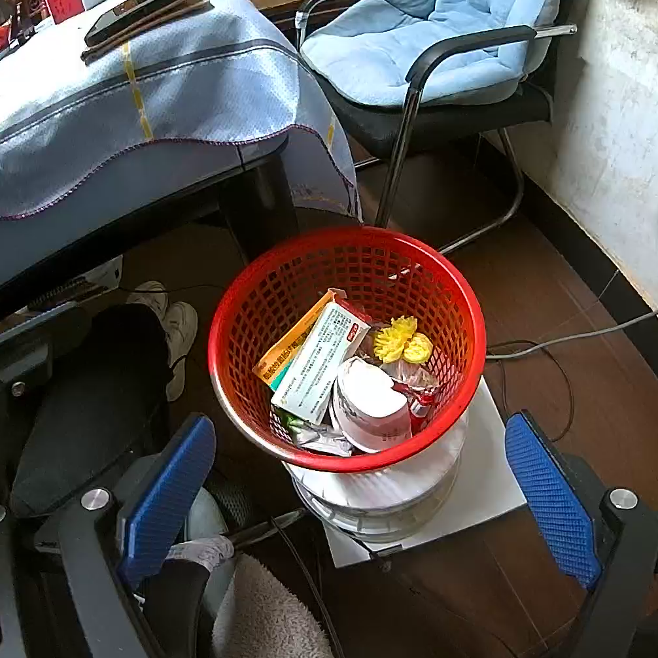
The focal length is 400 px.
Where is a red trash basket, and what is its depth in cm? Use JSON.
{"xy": [390, 273], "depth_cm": 36.6}
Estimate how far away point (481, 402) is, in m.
0.704
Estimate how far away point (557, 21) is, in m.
0.581
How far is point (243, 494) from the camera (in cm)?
38.2
